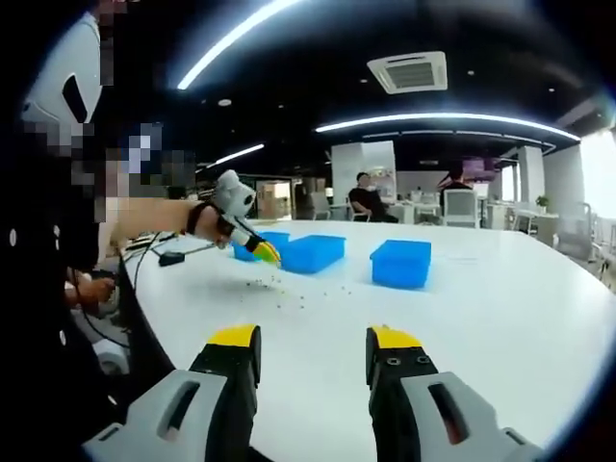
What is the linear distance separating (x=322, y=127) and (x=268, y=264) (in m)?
3.924

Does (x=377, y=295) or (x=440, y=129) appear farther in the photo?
(x=440, y=129)

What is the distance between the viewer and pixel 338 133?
4.412 m

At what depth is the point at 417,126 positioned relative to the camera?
369.1 cm

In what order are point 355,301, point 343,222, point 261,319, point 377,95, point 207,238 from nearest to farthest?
point 261,319
point 355,301
point 207,238
point 343,222
point 377,95

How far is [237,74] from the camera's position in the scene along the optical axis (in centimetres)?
186.8

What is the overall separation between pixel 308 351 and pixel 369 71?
2829 millimetres

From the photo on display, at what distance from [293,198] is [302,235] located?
3.886 m

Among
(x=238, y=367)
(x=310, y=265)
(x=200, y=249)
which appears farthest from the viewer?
(x=200, y=249)

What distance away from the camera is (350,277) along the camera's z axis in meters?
0.424

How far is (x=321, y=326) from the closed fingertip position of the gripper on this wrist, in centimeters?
15.1

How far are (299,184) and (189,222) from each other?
447.9 centimetres

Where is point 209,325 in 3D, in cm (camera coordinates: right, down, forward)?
(-15.5, 13.8, 25.4)

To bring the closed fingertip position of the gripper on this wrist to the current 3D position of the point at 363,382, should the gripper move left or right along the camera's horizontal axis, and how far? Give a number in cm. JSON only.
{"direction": "right", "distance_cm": 3.9}

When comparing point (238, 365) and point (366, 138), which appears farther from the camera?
point (366, 138)

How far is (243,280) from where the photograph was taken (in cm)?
42.8

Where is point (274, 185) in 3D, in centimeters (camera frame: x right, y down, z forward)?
(-88.9, -114.3, 465.9)

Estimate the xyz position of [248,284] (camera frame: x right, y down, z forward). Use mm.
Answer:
(-135, 108, 408)

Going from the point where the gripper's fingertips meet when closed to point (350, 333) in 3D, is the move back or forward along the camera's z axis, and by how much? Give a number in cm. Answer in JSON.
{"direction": "forward", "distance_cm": 11.3}

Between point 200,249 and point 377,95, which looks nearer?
point 200,249

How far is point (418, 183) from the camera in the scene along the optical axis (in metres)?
4.501

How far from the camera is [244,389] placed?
0.197 feet

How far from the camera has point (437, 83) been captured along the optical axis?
1.652 meters

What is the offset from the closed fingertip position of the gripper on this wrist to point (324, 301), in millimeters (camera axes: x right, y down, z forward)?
(10, 60, 201)

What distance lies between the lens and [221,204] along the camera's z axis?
350mm

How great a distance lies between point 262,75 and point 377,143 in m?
2.795

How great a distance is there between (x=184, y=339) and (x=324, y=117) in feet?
13.040
